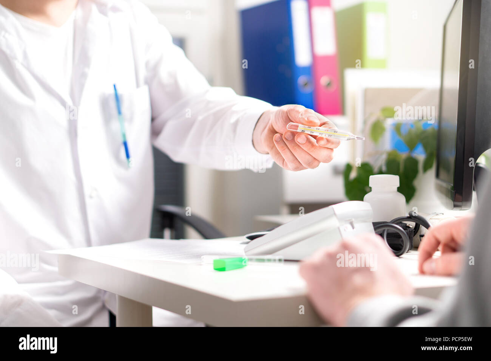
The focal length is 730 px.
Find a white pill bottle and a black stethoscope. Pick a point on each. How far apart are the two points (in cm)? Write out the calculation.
White pill bottle: at (385, 198), depth ≈ 119.9 cm
Black stethoscope: at (402, 231), depth ≈ 107.5 cm
Offset in the image plane ≈ 4.6 cm
Depth offset = 119.9 − 107.5 = 12.4 cm
Distance = √(offset in the image plane² + depth offset²) = √(4.6² + 12.4²) = 13.2 cm
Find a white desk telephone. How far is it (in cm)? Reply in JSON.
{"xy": [314, 231], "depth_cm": 100.5}
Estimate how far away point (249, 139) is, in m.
1.412
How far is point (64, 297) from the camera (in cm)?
137.0
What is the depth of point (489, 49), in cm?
117.6
